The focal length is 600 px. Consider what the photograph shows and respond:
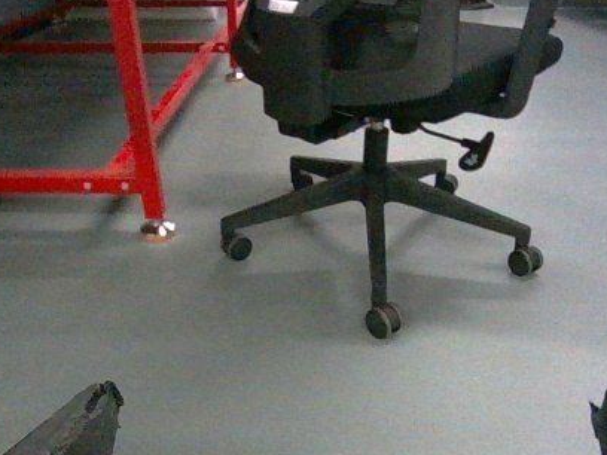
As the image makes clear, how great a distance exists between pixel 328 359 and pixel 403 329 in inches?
6.16

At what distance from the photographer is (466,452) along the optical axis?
31.42 inches

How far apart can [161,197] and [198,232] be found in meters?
0.116

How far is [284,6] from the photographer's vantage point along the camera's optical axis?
0.907 m

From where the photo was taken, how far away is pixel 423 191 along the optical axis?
1196mm

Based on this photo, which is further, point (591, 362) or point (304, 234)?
point (304, 234)

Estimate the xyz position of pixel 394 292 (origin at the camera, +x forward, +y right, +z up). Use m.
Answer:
(1.135, 0.175, -0.126)

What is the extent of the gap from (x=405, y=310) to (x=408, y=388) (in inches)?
8.12

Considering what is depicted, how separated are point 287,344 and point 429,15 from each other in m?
0.559

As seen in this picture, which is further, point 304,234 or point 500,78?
point 304,234

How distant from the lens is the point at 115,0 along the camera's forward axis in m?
1.086

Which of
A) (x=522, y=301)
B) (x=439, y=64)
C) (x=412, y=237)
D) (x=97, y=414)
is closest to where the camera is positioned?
(x=97, y=414)

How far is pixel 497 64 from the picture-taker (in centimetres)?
97.6

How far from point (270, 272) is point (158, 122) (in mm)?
628

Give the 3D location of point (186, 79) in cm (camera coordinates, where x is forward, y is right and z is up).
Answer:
(196.1, -38.0, 47.8)

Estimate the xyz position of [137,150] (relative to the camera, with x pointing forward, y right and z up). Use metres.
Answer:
(1.228, -0.340, 0.155)

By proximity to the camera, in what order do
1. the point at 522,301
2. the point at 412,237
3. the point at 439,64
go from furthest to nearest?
the point at 412,237
the point at 522,301
the point at 439,64

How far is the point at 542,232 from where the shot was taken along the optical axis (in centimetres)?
134.1

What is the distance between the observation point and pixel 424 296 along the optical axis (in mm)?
1120

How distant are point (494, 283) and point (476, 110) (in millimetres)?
350

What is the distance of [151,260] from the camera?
4.064 feet

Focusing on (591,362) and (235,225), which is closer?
(591,362)

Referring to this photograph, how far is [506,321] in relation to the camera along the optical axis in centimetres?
105.3
